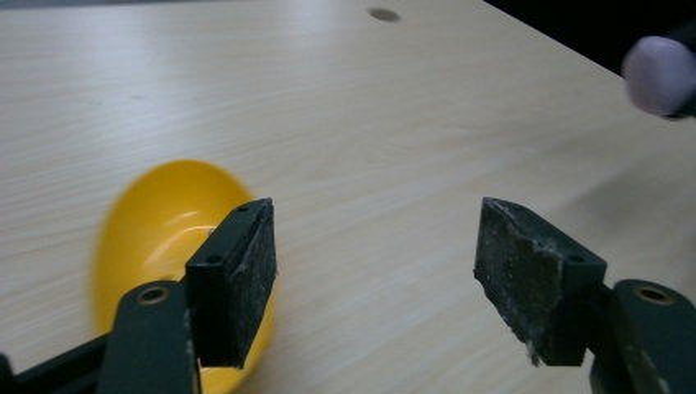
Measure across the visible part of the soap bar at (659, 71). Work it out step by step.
True size ≈ 5.0 cm
Endpoints: (659, 36), (659, 115)
Size in the image = 115 − 36 = 79 px
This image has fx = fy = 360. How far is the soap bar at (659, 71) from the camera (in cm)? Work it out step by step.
Depth = focal length × true size ÷ size in the image = 360 × 5.0 ÷ 79 = 22.8 cm
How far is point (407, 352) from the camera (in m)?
0.20
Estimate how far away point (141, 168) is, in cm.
26.2
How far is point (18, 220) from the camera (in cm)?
21.9
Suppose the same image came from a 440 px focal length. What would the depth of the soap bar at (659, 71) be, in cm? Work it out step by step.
Depth = focal length × true size ÷ size in the image = 440 × 5.0 ÷ 79 = 27.8 cm
